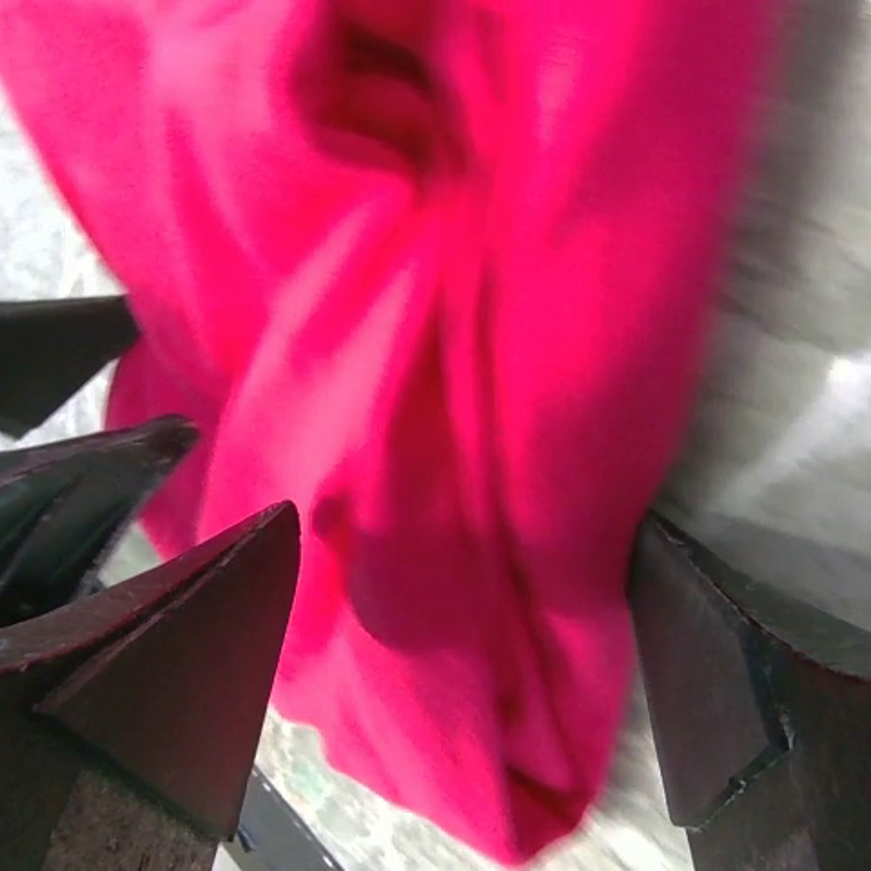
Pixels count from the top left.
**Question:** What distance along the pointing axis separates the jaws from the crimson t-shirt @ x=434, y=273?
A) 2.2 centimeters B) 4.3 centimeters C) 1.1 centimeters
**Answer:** A

